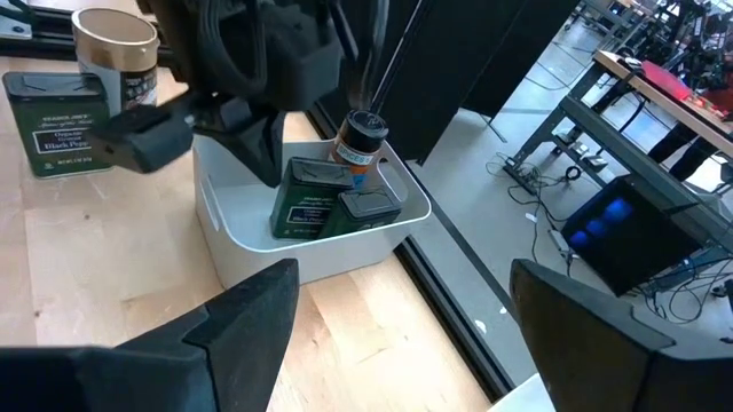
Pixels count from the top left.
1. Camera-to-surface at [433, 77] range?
1.59m.
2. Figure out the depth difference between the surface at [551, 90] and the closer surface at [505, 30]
2.41m.
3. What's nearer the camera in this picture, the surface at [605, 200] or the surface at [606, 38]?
The surface at [605, 200].
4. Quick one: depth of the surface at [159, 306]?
0.28m.
